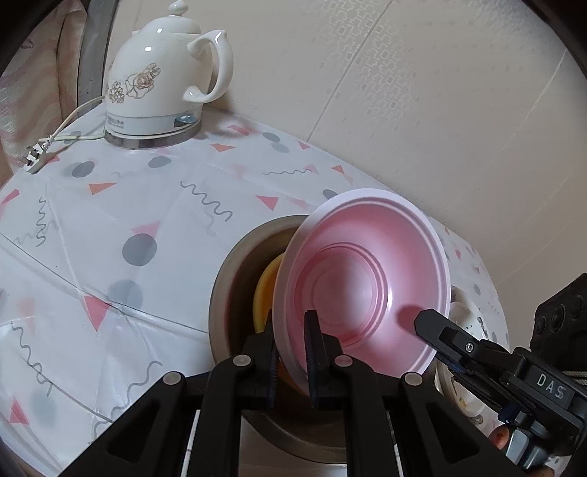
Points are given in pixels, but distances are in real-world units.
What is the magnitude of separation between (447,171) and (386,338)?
444 millimetres

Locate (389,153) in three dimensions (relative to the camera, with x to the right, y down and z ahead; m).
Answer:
(0.188, -0.171, 0.399)

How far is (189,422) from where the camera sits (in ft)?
0.17

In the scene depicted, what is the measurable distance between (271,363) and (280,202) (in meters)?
0.20

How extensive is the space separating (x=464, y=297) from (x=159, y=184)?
16.06 inches

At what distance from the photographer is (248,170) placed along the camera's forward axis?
0.875ft

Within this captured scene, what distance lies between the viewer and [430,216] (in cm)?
45.3

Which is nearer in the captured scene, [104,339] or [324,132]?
[104,339]

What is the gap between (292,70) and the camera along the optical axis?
0.973 feet

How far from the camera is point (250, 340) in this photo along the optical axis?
8.7 cm

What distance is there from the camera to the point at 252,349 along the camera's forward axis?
0.08 m

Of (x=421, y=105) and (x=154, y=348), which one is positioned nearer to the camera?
(x=154, y=348)

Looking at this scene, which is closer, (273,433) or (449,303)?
(273,433)

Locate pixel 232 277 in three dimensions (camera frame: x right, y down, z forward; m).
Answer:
(-0.033, 0.021, 0.118)

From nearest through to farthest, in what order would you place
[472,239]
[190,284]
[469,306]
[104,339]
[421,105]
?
[104,339] → [190,284] → [469,306] → [421,105] → [472,239]

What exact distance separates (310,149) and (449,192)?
13.82 inches

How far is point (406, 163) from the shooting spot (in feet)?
1.35

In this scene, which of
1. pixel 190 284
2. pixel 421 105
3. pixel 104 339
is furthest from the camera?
pixel 421 105

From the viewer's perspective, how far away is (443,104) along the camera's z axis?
302 mm

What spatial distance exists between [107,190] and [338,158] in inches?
14.54

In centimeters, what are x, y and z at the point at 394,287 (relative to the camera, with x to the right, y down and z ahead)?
(7.3, 3.4, 15.0)

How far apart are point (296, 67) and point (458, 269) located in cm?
47.2

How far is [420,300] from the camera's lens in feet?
0.44
